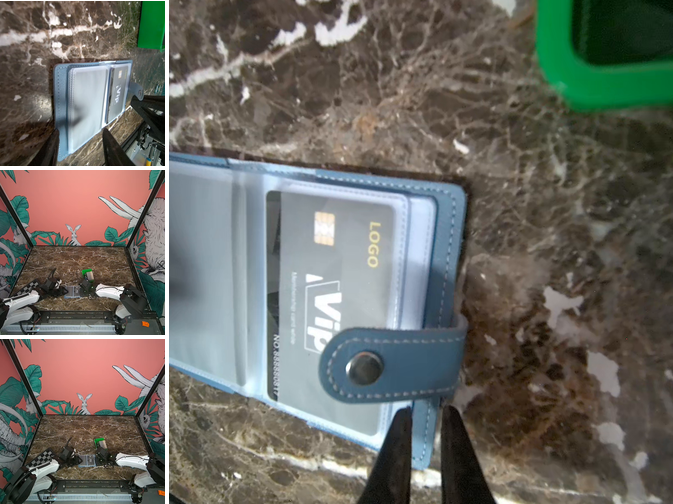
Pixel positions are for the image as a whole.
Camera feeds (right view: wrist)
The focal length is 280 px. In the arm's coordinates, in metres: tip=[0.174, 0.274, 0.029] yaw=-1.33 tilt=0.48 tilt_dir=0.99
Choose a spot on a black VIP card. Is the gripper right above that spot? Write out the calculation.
Black VIP card: at (329, 270)
Spot straight below the gripper: (432, 402)
Error right in the image ≈ -0.038 m
Error up in the image ≈ 0.045 m
Image right, in the arm's axes = (cos(yaw), sin(yaw)) = (cos(-1.33), sin(-1.33)) = (0.238, -0.971)
Image up, in the arm's axes = (-sin(yaw), cos(yaw)) = (0.971, 0.238)
Move = error right × image right + error up × image up = -0.038 × (0.238, -0.971) + 0.045 × (0.971, 0.238) = (0.035, 0.048) m
Goal = tip + move = (0.174, 0.274) + (0.035, 0.048) = (0.209, 0.322) m
Length of the move = √(0.035² + 0.048²) = 0.059 m
Lined up (within 0.02 m)? 0.059 ≥ 0.02, so no
